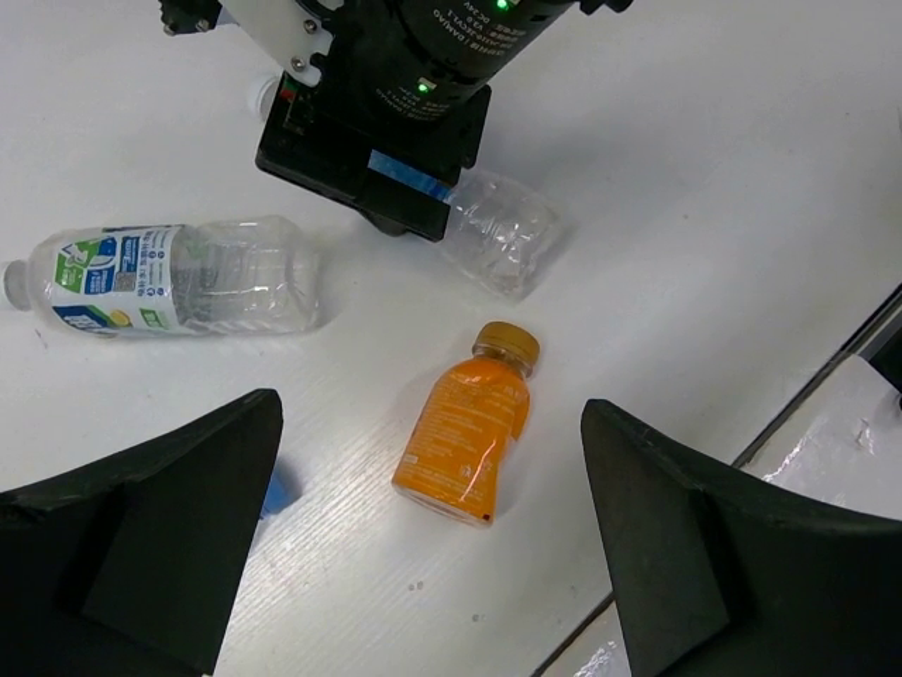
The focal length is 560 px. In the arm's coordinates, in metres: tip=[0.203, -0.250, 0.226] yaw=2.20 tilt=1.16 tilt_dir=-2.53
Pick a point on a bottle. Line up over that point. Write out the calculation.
Bottle: at (474, 415)
Spot straight below the gripper: (434, 453)
Gap right in the image ≈ 0.022 m
Gap up in the image ≈ 0.021 m
Image right, in the arm's axes = (cos(yaw), sin(yaw)) = (cos(2.20), sin(2.20)) = (-0.589, 0.808)
Image up, in the arm's axes = (-sin(yaw), cos(yaw)) = (-0.808, -0.589)
Move = gap right * image right + gap up * image up = 0.022 * (-0.589, 0.808) + 0.021 * (-0.808, -0.589) = (-0.030, 0.005) m
Goal = tip + move = (0.203, -0.250) + (-0.030, 0.005) = (0.173, -0.245) m
Distance to move = sqrt((-0.030)^2 + 0.005^2) = 0.030 m
Lined up before the move (within 0.02 m)? 0.030 >= 0.02, so no
